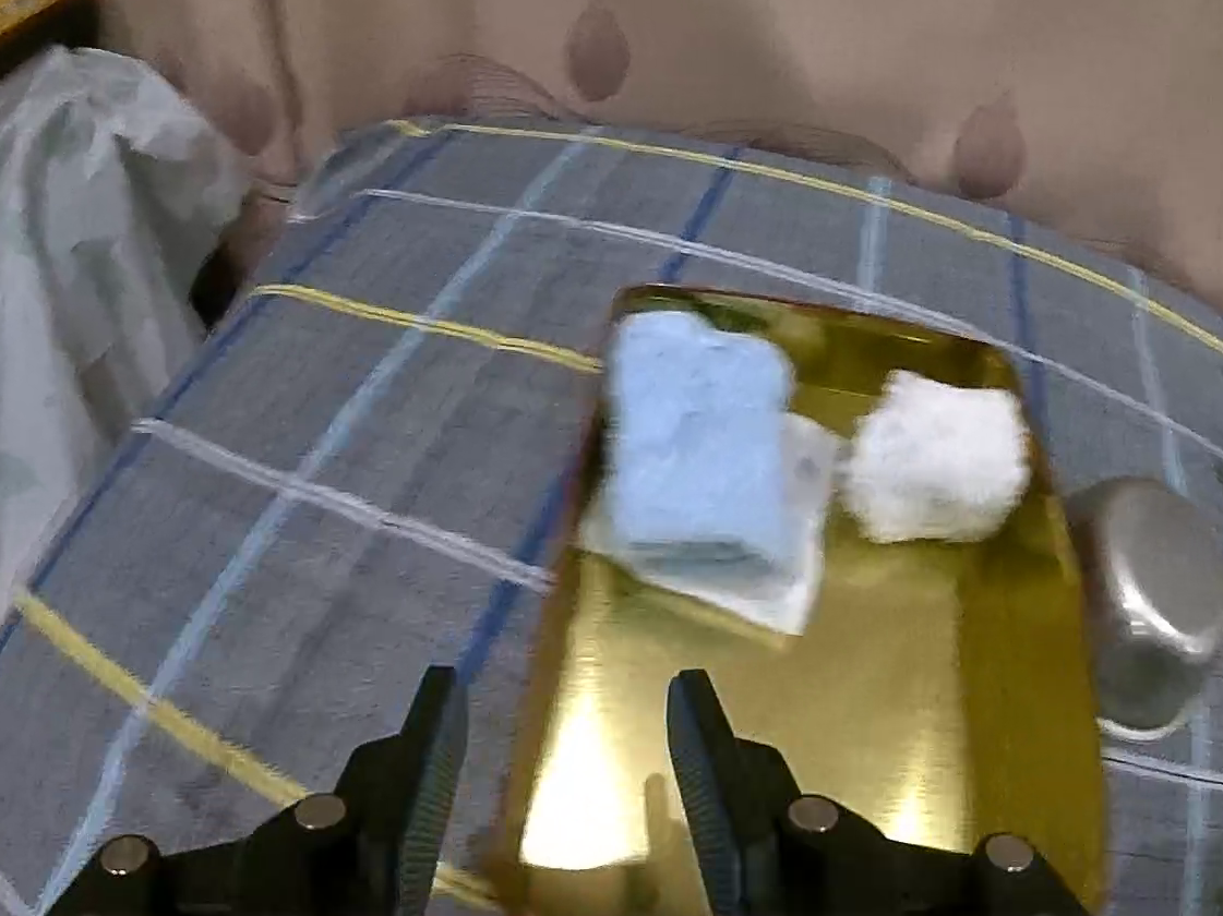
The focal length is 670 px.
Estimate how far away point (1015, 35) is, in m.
0.27
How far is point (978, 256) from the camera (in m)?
0.35
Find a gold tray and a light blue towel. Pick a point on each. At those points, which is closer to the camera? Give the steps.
Gold tray: at (931, 699), depth ≈ 20.7 cm
Light blue towel: at (699, 399), depth ≈ 23.2 cm
Compare the depths: 20.7 < 23.2
Closer: gold tray
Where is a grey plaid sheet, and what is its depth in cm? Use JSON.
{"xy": [331, 513], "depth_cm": 26.1}
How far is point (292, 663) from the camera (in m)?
0.22
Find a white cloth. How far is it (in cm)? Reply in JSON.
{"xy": [936, 458], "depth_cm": 21.2}
